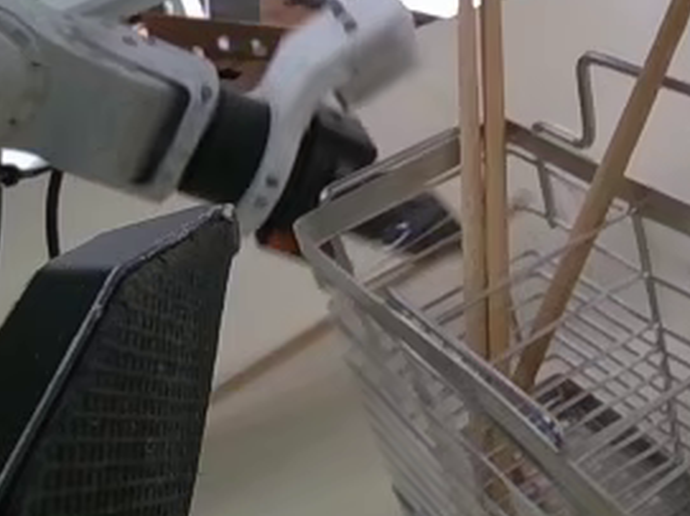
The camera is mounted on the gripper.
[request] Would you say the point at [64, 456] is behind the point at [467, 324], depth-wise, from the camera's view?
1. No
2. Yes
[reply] 1
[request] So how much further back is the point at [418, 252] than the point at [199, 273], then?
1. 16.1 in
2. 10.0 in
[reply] 2
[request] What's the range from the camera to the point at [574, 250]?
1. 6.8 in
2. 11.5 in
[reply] 2
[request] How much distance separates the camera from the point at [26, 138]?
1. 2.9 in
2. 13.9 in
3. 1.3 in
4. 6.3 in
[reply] 2
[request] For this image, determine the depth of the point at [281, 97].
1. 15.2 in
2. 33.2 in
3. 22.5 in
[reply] 1
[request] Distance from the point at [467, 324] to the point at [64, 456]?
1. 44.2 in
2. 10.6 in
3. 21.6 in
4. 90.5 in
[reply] 2
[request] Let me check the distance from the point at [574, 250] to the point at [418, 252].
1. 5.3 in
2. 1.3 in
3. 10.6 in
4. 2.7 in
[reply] 4
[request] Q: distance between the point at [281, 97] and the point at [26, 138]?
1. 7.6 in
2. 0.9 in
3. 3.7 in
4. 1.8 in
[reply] 3
